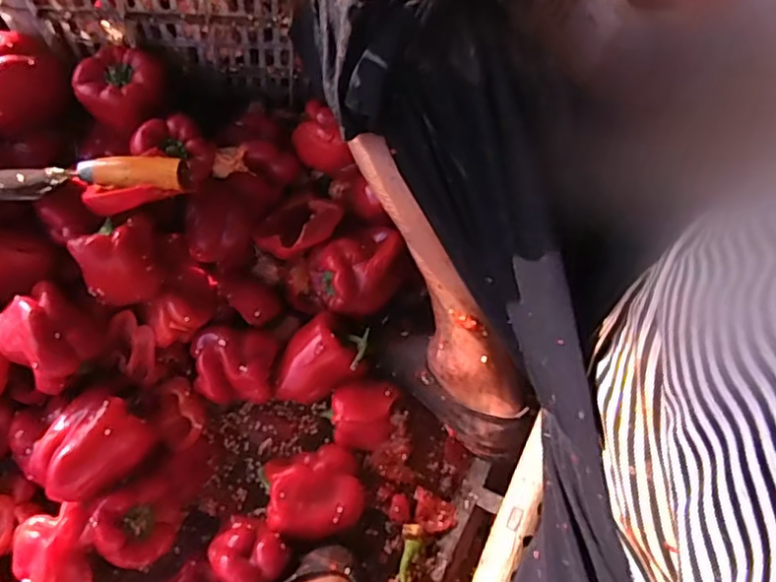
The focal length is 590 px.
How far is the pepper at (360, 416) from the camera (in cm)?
61.9
